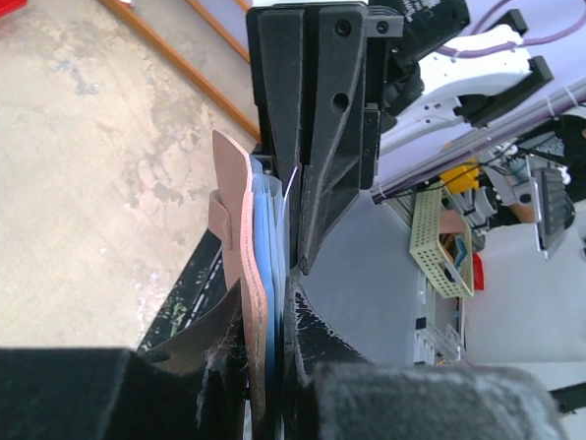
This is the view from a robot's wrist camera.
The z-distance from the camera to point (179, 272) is 20.2 inches.
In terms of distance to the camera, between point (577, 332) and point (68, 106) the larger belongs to point (577, 332).
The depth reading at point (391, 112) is 12.9 inches.
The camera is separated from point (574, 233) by 119.2 inches.
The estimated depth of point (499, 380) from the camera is 1.5 inches.
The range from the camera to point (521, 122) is 29.9 inches.
